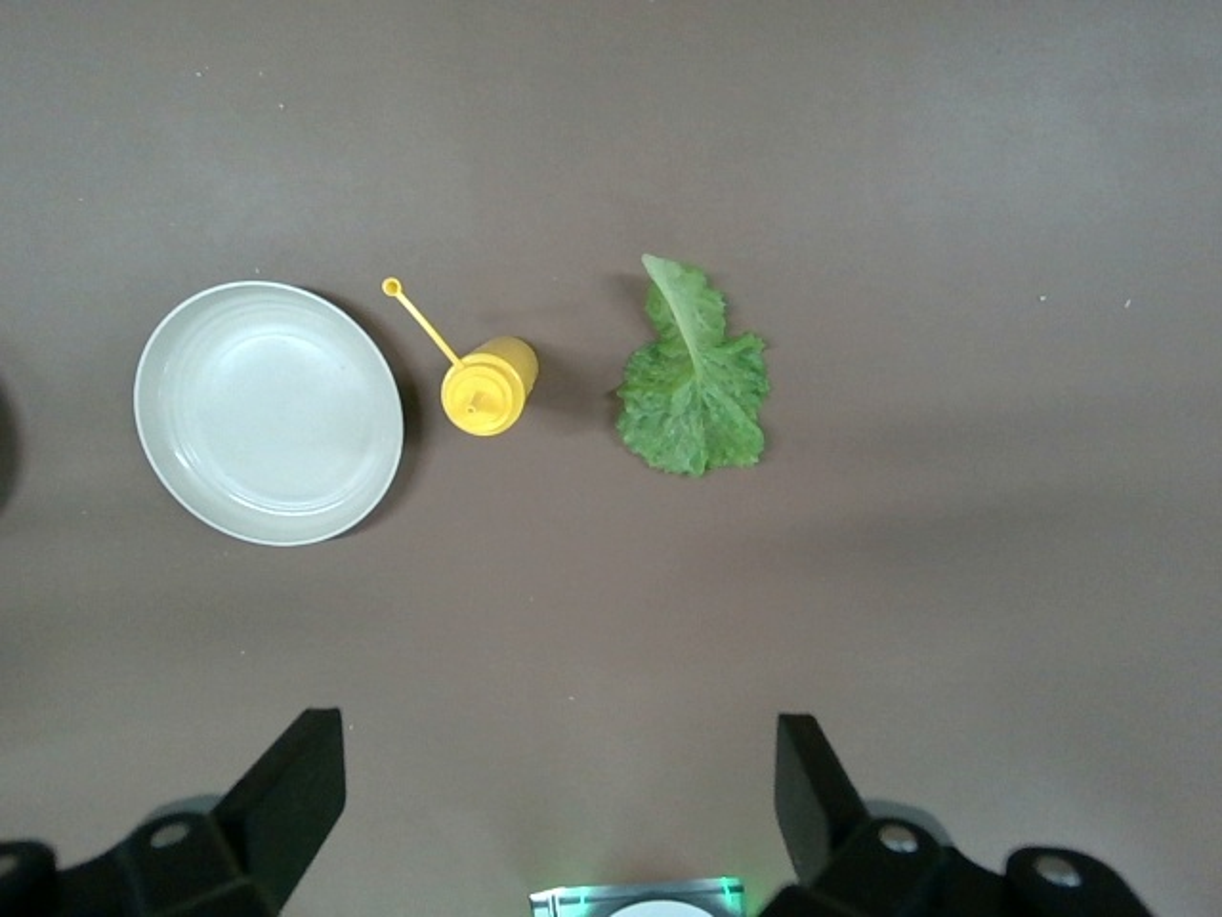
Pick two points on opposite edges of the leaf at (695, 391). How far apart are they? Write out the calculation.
True size ≈ 13.8 cm
Opposite edges: (679, 472), (716, 290)
Size in the image = √((716 − 679)² + (472 − 290)²) = 186 px
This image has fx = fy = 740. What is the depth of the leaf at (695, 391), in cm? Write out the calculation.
Distance = focal length × true size / size in the image = 740 × 13.8 / 186 = 54.9 cm
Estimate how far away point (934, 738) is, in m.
0.636
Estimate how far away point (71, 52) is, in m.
0.506
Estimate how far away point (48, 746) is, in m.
0.639
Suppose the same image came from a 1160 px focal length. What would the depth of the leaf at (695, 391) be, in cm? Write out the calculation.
Distance = focal length × true size / size in the image = 1160 × 13.8 / 186 = 86.1 cm
